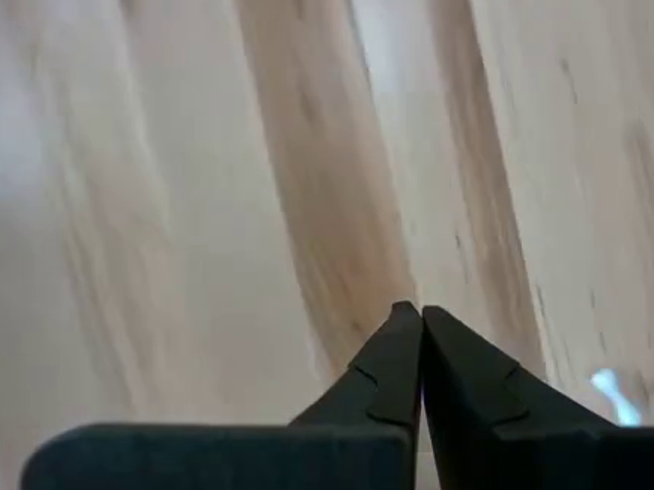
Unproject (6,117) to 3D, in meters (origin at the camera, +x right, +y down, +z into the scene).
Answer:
(-0.122, -0.049, 0.200)

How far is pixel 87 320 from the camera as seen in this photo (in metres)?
0.201

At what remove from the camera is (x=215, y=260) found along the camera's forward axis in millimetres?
195

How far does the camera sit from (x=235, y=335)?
0.196m

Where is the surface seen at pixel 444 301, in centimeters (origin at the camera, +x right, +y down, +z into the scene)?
(4.6, 2.2, 18.7)

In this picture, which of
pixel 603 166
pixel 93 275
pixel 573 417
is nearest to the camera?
pixel 573 417

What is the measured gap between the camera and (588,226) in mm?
179

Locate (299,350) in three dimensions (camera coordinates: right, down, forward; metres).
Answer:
(-0.010, 0.042, 0.194)

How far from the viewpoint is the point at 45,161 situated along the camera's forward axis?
19.9cm

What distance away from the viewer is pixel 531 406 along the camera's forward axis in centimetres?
6.0

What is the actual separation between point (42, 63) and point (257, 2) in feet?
0.281

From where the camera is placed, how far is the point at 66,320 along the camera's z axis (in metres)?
0.202

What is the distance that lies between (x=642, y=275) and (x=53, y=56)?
0.799 ft

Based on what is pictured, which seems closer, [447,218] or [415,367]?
[415,367]

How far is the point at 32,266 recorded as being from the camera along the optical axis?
0.202 metres

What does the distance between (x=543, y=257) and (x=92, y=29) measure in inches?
7.64

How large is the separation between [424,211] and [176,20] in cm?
11.9

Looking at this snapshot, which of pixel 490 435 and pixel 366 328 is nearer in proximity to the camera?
pixel 490 435

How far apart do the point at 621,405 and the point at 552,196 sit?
8.9 centimetres

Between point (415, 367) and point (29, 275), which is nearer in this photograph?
point (415, 367)

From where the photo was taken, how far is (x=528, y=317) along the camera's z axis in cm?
18.4

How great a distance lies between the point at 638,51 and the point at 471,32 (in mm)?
65

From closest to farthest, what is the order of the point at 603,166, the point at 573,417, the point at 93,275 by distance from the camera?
the point at 573,417
the point at 603,166
the point at 93,275
